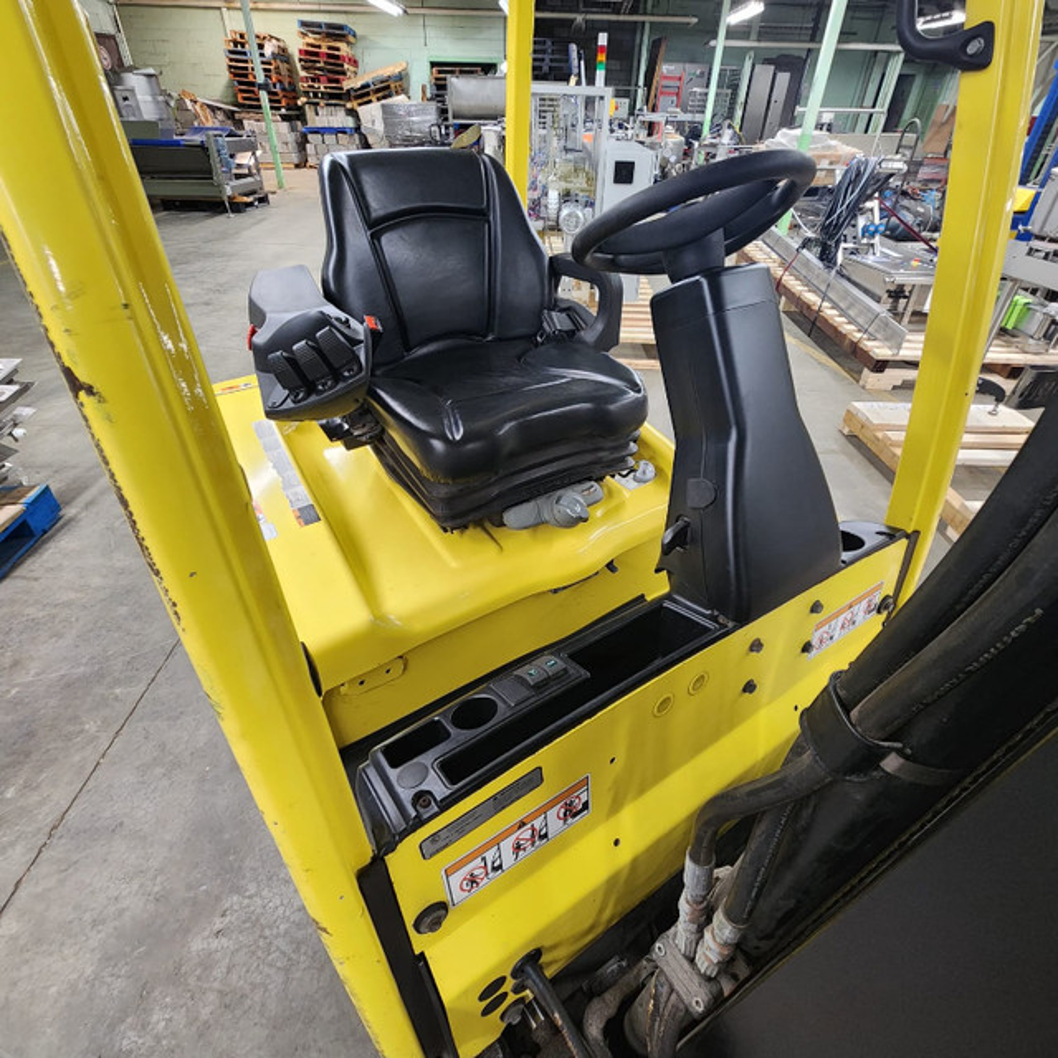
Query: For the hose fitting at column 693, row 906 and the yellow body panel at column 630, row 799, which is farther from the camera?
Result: The yellow body panel
